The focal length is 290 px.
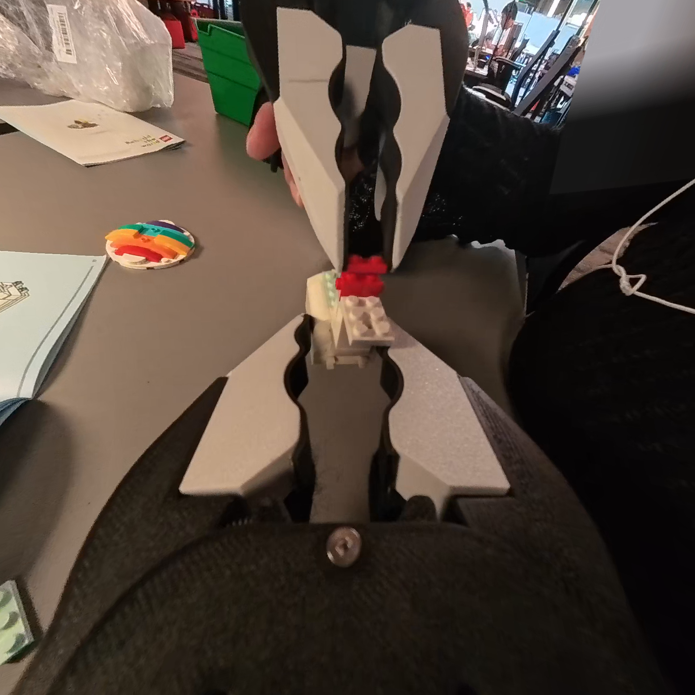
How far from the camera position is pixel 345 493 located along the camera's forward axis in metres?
0.155

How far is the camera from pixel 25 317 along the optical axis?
181 mm

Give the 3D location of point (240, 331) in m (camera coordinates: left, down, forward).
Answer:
(0.077, -0.012, 0.209)

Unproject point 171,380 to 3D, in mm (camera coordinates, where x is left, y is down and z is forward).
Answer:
(106, 20, 176)

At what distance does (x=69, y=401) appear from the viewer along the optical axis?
6.20 inches

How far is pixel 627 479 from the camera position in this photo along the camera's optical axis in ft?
0.453

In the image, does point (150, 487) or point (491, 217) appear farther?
point (491, 217)

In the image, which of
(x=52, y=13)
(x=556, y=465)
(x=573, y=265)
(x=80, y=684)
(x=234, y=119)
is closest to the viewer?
(x=80, y=684)

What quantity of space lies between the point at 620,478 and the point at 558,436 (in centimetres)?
3.7

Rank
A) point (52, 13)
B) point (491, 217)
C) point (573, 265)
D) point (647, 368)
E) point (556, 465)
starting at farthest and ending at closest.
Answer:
point (573, 265) → point (52, 13) → point (491, 217) → point (556, 465) → point (647, 368)

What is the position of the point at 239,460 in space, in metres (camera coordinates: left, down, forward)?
(0.025, 0.026, 0.068)

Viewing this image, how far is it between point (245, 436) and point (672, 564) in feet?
0.578

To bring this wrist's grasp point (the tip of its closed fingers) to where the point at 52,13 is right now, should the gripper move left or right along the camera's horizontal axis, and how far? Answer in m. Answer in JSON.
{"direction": "left", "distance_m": 0.341}

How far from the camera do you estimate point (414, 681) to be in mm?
37

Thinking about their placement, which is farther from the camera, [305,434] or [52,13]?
[52,13]

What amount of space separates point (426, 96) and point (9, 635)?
248 mm

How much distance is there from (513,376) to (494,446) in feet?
0.588

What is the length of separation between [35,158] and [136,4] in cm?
24.6

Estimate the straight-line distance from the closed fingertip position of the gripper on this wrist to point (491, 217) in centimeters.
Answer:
23.5

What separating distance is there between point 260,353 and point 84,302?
0.588 ft

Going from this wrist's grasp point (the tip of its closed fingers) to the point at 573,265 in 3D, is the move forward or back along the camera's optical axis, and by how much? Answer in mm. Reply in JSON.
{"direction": "forward", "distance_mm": 489}

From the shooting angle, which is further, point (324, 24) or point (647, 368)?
point (647, 368)

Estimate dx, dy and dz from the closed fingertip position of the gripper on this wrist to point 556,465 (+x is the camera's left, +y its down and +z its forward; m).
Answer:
(-0.123, 0.085, 0.020)

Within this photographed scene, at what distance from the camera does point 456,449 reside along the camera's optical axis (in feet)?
0.234

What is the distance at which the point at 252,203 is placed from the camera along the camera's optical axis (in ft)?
1.054

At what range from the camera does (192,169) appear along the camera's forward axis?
0.345 metres

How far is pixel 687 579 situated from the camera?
113mm
